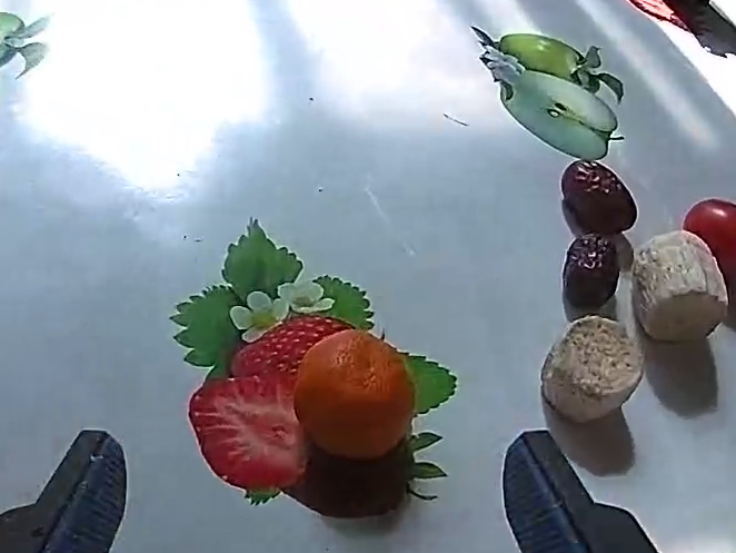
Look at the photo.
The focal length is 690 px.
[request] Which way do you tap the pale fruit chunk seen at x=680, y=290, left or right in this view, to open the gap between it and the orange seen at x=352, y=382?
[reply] Right.
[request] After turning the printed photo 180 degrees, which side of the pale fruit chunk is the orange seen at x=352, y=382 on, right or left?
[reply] Right.
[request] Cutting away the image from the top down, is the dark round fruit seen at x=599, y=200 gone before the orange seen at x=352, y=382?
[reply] Yes.
